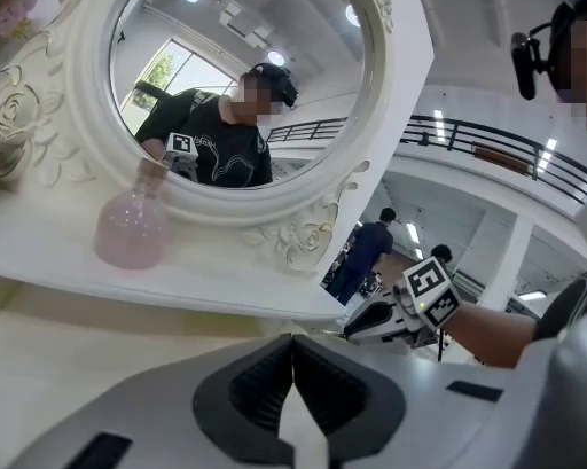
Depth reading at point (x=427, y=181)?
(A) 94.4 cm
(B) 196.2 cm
(B)
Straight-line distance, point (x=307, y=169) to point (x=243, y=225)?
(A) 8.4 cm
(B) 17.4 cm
(B)
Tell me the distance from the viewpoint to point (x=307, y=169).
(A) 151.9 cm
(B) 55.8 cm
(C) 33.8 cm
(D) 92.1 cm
(C)
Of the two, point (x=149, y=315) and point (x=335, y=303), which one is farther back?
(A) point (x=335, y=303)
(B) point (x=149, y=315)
(A)
